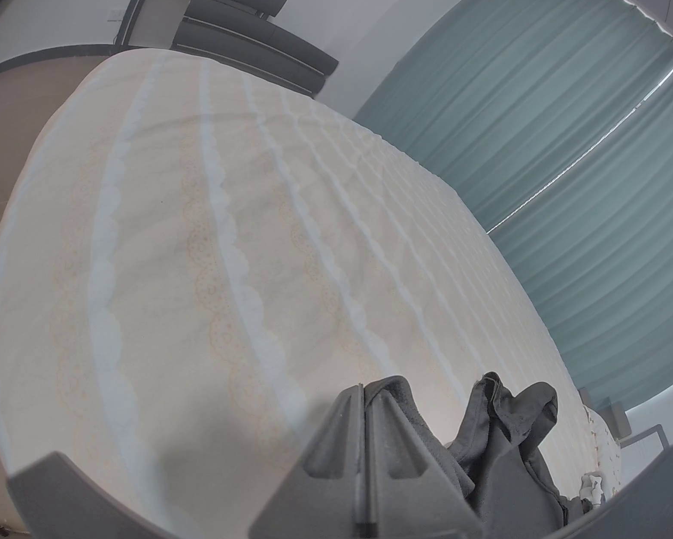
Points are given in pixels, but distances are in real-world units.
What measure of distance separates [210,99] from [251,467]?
0.353m

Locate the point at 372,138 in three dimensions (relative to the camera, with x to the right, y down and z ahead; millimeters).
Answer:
(96, -377, 579)

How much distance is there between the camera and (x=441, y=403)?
0.515ft

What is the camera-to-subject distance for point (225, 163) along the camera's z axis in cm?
17.7

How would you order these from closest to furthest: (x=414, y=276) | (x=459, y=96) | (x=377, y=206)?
(x=414, y=276) < (x=377, y=206) < (x=459, y=96)

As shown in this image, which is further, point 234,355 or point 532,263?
point 532,263

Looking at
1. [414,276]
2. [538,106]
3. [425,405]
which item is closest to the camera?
[425,405]

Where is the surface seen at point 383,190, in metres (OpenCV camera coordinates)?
(0.078, -0.134, 0.359)

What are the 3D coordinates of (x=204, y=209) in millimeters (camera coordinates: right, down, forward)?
(-91, -41, 141)

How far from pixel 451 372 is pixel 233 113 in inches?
15.05

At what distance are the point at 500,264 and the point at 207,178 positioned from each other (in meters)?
0.951

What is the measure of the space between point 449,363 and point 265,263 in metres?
0.192

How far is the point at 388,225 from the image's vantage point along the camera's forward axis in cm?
28.6

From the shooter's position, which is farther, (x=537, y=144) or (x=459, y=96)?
(x=459, y=96)

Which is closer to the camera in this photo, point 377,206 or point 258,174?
point 258,174

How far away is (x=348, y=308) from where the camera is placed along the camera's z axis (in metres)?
0.166

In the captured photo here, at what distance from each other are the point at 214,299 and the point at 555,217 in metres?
1.646

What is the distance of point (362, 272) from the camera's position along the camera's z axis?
0.199 m

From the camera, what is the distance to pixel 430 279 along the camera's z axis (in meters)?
0.271

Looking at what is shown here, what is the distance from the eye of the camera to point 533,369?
34.3 centimetres

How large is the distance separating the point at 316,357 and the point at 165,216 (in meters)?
0.128

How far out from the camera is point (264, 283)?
0.455 feet

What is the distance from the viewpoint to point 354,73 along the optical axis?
152.3 cm
